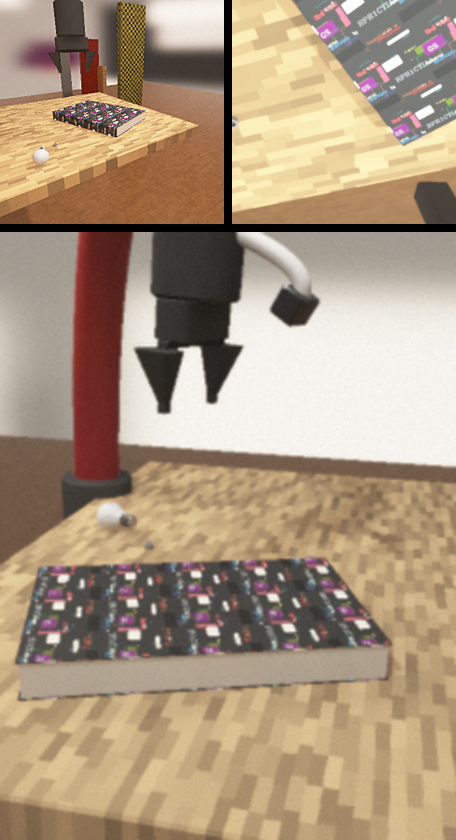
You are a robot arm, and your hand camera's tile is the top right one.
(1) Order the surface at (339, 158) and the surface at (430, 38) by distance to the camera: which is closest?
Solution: surface at (430, 38)
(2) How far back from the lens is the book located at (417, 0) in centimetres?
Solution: 20.6
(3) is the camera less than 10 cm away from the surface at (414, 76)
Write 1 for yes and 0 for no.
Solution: 0
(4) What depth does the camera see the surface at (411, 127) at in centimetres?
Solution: 26.5
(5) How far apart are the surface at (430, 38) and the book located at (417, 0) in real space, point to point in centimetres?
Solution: 2.9
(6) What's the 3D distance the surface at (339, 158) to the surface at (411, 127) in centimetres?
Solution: 8.3
